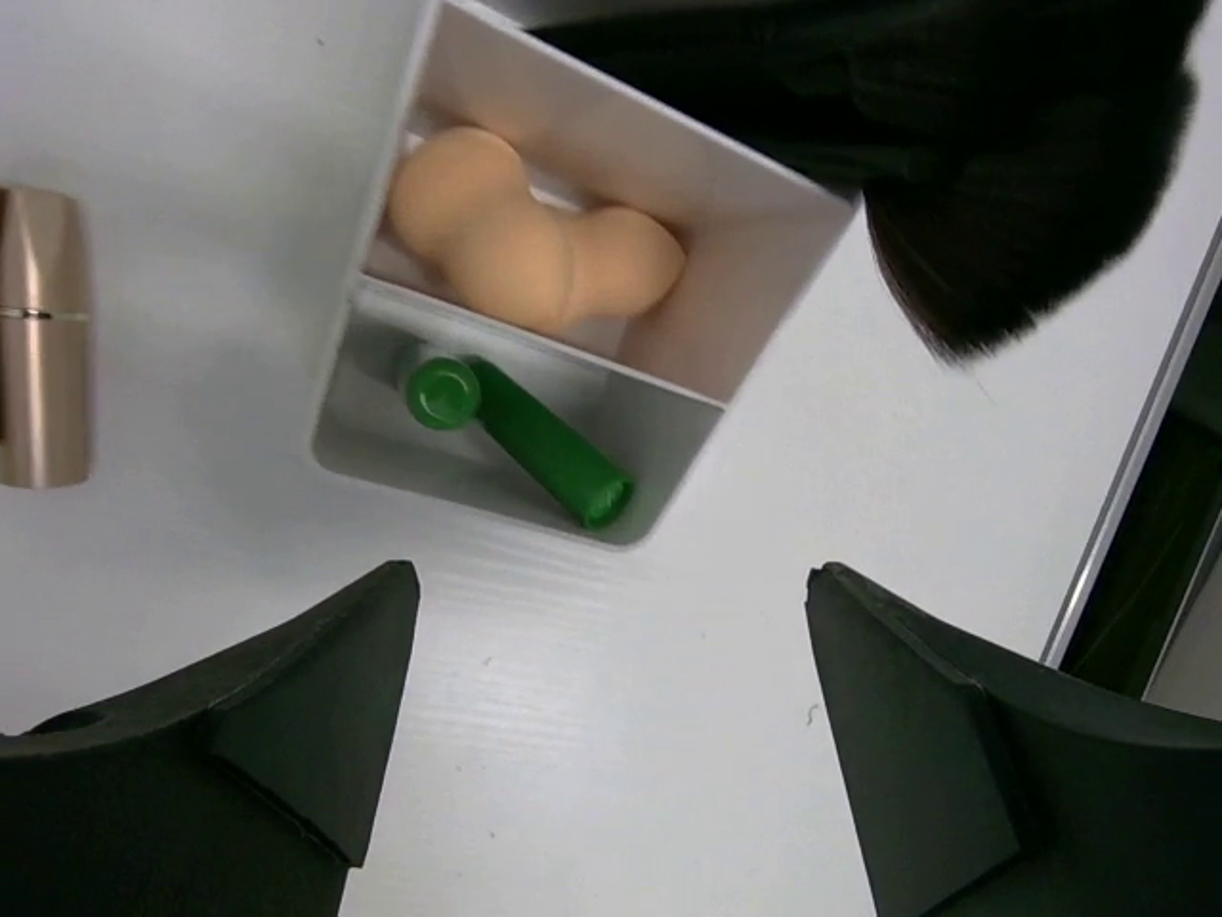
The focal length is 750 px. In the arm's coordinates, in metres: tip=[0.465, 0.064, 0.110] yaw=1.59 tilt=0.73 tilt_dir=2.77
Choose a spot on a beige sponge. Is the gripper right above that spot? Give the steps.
Beige sponge: pixel (535, 239)
Spot straight below the gripper: (529, 494)
Gap right in the image ≈ -0.001 m
Gap up in the image ≈ 0.070 m
Image right, in the arm's axes = (cos(yaw), sin(yaw)) = (cos(1.59), sin(1.59)) = (-0.019, 1.000)
Image up, in the arm's axes = (-sin(yaw), cos(yaw)) = (-1.000, -0.019)
Move = gap right × image right + gap up × image up = -0.001 × (-0.019, 1.000) + 0.070 × (-1.000, -0.019) = (-0.070, -0.002) m
Goal = tip + move = (0.465, 0.064) + (-0.070, -0.002) = (0.395, 0.062) m
Length of the move = √((-0.070)² + (-0.002)²) = 0.070 m
Lined up (within 0.02 m)? 0.070 ≥ 0.02, so no
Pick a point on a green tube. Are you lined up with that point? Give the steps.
Green tube: pixel (516, 436)
Spot straight below the gripper: (529, 494)
Gap right in the image ≈ -0.002 m
Gap up in the image ≈ 0.016 m
Image right, in the arm's axes = (cos(yaw), sin(yaw)) = (cos(1.59), sin(1.59)) = (-0.019, 1.000)
Image up, in the arm's axes = (-sin(yaw), cos(yaw)) = (-1.000, -0.019)
Move = gap right × image right + gap up × image up = -0.002 × (-0.019, 1.000) + 0.016 × (-1.000, -0.019) = (-0.016, -0.002) m
Goal = tip + move = (0.465, 0.064) + (-0.016, -0.002) = (0.449, 0.062) m
Length of the move = √((-0.016)² + (-0.002)²) = 0.016 m
Lined up (within 0.02 m)? 0.016 < 0.02, so yes
